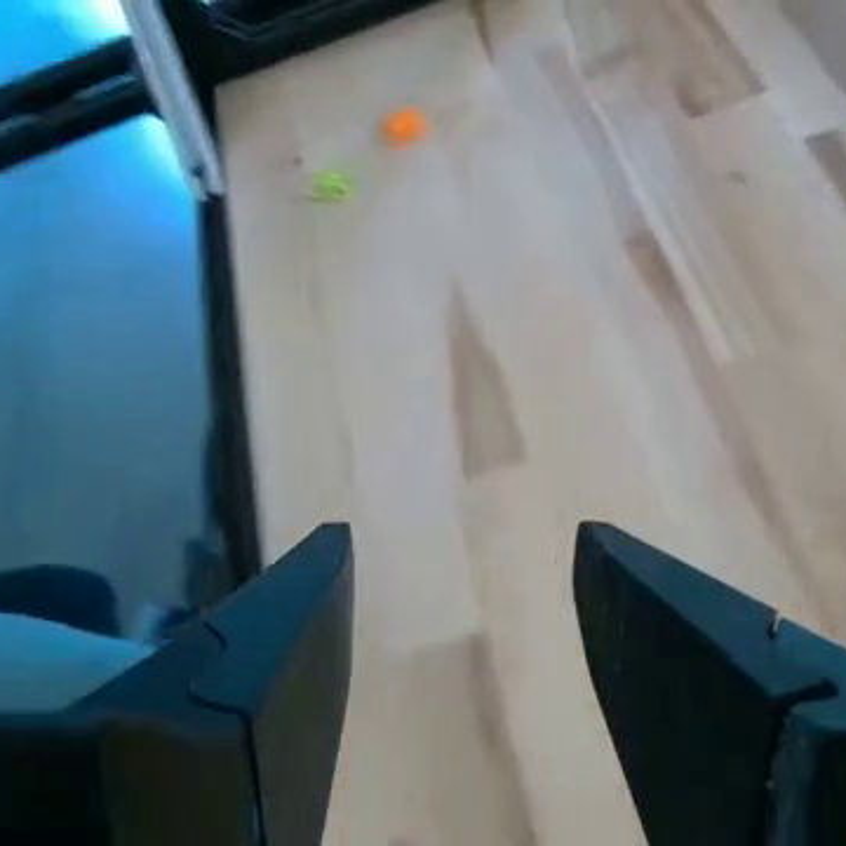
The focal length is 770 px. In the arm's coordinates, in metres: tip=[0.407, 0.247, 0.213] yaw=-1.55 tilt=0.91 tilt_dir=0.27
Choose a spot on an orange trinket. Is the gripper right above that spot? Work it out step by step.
Orange trinket: pixel (400, 125)
Where the gripper would land: (607, 742)
Gap right in the image ≈ -0.081 m
Gap up in the image ≈ 0.361 m
Image right, in the arm's axes = (cos(yaw), sin(yaw)) = (cos(-1.55), sin(-1.55)) = (0.021, -1.000)
Image up, in the arm's axes = (-sin(yaw), cos(yaw)) = (1.000, 0.021)
Move = gap right × image right + gap up × image up = -0.081 × (0.021, -1.000) + 0.361 × (1.000, 0.021) = (0.359, 0.089) m
New position = tip + move = (0.407, 0.247) + (0.359, 0.089) = (0.766, 0.336) m
Distance to move = √(0.359² + 0.089²) = 0.370 m
Lined up (within 0.02 m)? 0.370 ≥ 0.02, so no
